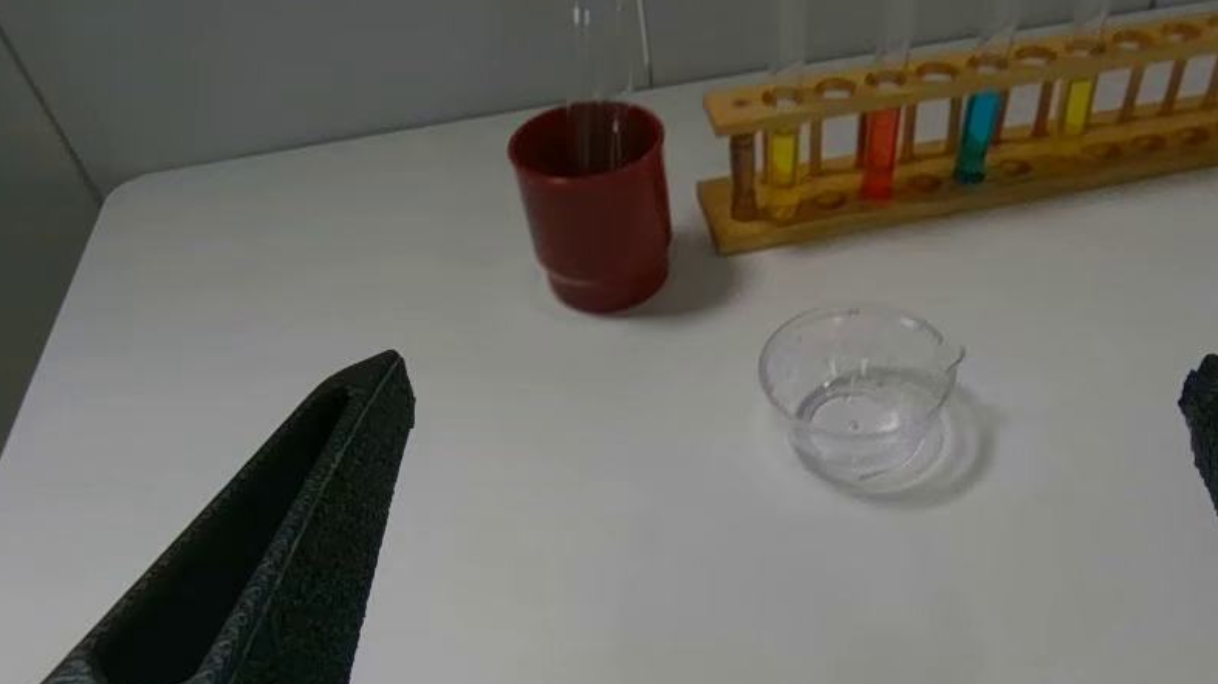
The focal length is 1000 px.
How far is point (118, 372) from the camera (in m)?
0.545
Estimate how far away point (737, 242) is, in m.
0.568
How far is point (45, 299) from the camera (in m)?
0.781
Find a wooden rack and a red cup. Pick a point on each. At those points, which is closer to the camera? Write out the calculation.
Wooden rack: pixel (1212, 127), depth: about 59.5 cm
Red cup: pixel (599, 215), depth: about 50.9 cm
Compare the depths: 50.9 < 59.5
Answer: red cup
